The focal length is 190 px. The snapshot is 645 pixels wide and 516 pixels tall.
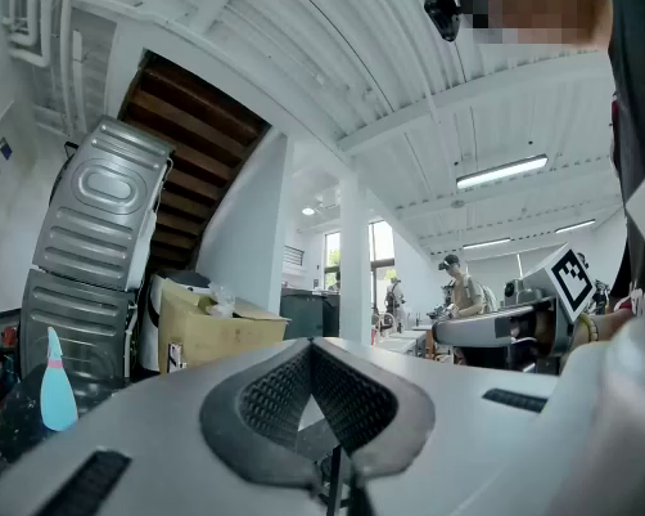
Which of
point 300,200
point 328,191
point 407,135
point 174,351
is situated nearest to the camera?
point 174,351

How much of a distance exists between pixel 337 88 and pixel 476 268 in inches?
210.23

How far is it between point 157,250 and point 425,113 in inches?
127.94

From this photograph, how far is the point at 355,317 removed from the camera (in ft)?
5.776

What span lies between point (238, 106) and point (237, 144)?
368mm

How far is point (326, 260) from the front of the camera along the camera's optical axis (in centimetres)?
409.9

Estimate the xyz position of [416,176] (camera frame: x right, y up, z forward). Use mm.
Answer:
(1315, 1094, 2426)

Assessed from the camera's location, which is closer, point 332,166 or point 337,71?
point 337,71

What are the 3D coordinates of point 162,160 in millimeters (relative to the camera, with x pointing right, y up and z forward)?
(-865, 529, 778)

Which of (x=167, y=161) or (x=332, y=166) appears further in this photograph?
(x=332, y=166)

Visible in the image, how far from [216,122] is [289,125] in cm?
67.9

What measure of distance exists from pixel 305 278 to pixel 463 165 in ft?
11.022

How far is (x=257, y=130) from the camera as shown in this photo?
155.6 centimetres

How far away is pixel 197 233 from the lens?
2031mm

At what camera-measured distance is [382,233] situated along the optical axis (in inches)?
196.71

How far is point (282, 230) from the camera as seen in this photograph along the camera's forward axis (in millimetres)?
1393

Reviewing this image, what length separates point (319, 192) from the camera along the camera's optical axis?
2922 millimetres

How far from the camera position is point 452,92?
1170 millimetres

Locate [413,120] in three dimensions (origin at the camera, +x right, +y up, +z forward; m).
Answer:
(0.831, 1.204, 1.425)

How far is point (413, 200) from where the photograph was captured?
2.991m

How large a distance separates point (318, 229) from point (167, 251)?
2.846 metres

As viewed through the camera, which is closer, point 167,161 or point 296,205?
point 167,161

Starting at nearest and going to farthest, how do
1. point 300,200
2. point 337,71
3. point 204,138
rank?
point 337,71, point 204,138, point 300,200
